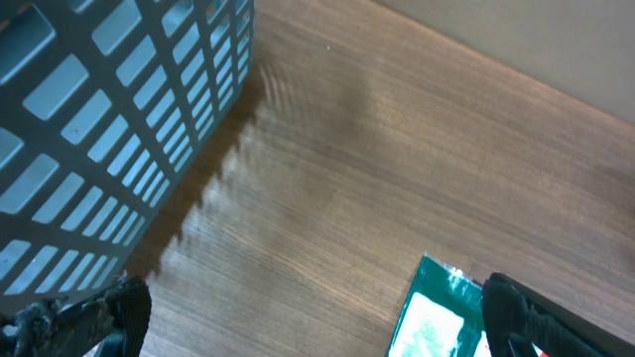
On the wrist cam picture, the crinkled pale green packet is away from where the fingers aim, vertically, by nineteen centimetres down.
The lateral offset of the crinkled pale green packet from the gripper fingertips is twelve centimetres right.
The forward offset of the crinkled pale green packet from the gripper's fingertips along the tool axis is fourteen centimetres.
